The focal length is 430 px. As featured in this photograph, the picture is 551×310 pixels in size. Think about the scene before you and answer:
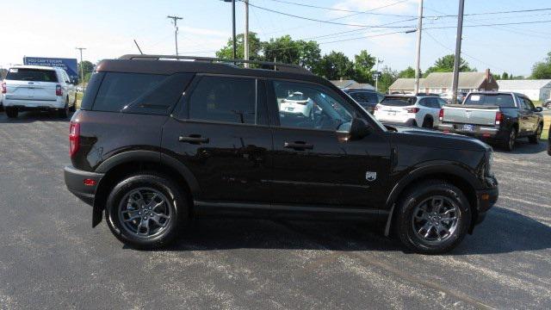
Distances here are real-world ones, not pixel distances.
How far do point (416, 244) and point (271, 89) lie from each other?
2.17 m

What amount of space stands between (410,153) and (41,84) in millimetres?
14409

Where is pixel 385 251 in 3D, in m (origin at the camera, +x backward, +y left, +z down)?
(-4.50, -1.15, 1.02)

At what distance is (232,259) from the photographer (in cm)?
418

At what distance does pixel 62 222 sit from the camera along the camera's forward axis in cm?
505

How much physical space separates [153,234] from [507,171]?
805cm

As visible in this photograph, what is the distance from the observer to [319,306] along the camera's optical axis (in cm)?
331

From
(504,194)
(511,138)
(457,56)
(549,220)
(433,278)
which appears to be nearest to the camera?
(433,278)

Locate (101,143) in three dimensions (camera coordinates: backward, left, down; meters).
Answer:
(-4.20, 1.71, -0.11)

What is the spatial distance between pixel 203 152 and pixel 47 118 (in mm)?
14640

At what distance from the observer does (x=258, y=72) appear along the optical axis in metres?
4.38

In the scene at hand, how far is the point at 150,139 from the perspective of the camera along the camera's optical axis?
13.7 ft

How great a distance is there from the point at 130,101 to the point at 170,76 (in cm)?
47

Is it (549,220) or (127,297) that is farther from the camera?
(549,220)

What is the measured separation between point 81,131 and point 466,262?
159 inches

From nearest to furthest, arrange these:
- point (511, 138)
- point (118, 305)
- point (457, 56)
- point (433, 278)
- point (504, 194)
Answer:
point (118, 305) → point (433, 278) → point (504, 194) → point (511, 138) → point (457, 56)

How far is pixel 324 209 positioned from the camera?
4309 mm

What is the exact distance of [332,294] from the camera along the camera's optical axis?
3529 mm

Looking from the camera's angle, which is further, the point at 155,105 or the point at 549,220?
the point at 549,220

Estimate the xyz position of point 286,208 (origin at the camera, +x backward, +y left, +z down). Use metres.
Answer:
(-4.29, -0.11, 0.54)

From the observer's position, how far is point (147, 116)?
4230 millimetres

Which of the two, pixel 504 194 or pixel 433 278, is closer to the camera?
pixel 433 278

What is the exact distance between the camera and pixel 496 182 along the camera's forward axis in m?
4.66
